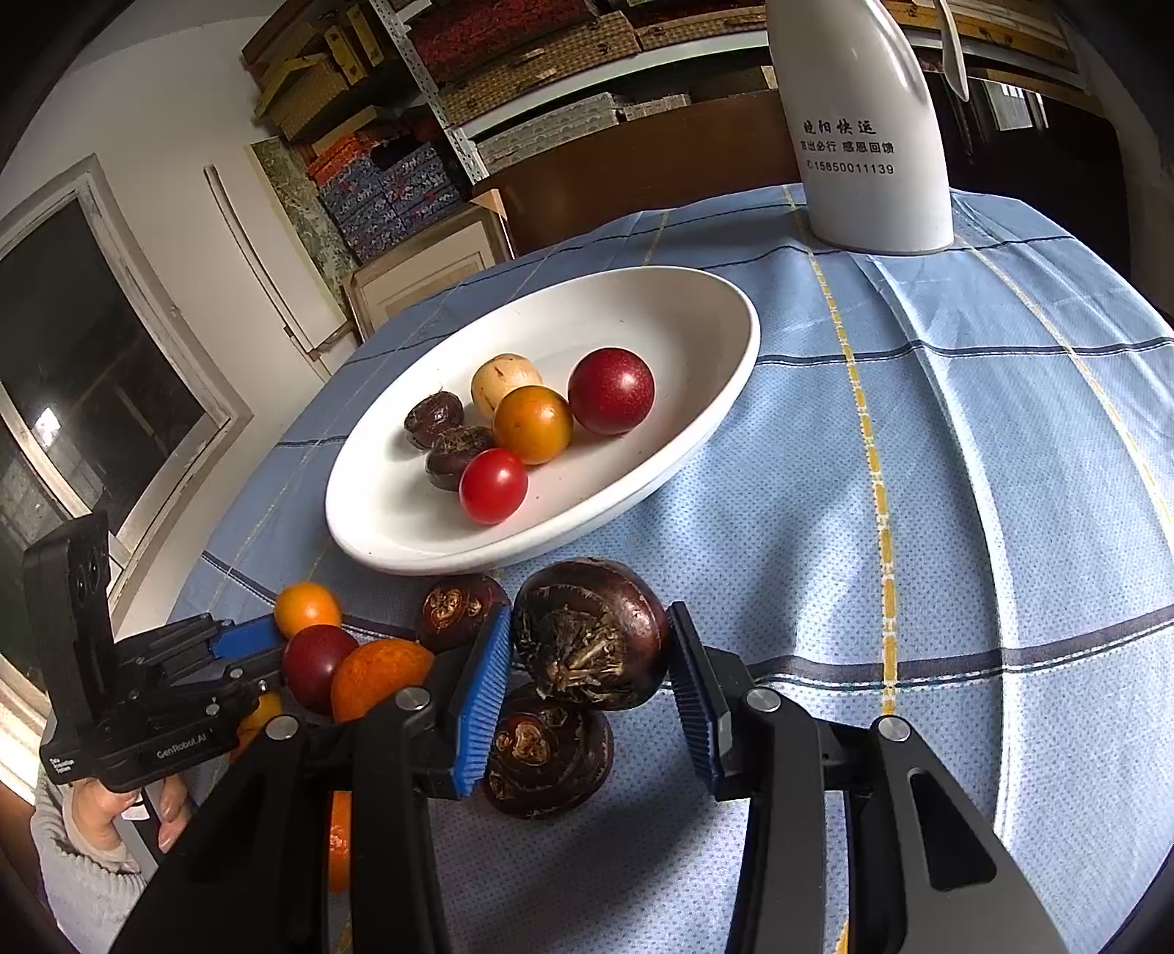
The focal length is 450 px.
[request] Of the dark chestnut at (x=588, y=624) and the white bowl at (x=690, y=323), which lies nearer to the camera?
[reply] The dark chestnut is closest.
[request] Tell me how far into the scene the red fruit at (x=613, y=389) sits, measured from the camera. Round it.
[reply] Roughly 19 centimetres from the viewpoint.
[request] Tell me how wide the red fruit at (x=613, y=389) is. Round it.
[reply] 4 centimetres wide.
